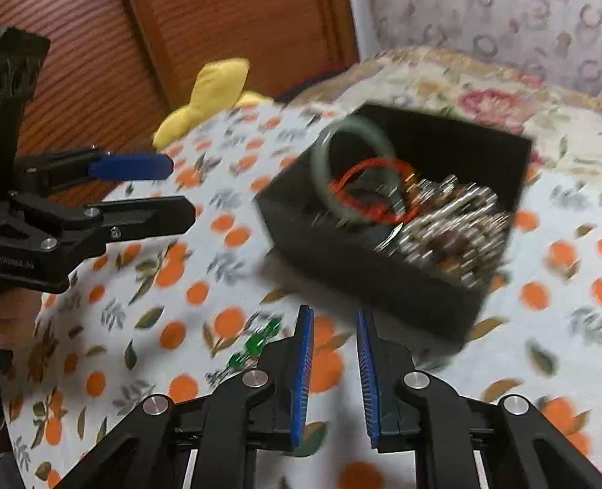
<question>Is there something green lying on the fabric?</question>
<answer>Yes, there is.</answer>
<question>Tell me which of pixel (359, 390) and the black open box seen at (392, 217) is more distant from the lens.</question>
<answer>The black open box seen at (392, 217).</answer>
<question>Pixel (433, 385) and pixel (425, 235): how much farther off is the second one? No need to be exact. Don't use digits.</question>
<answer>Ten centimetres.</answer>
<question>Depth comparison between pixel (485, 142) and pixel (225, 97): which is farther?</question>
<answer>Pixel (225, 97).</answer>
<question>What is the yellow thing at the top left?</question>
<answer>A yellow soft toy, it seems.</answer>
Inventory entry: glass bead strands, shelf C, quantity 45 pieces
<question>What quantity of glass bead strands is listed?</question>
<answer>The listed quantity is 45 pieces.</answer>
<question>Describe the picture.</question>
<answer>Black gripper jaws reach over a white cloth printed with orange dots and leaves, where a small green beaded item lies near an open black box of bangles and jewellery.</answer>
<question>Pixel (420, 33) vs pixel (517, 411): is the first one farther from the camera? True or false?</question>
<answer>True.</answer>
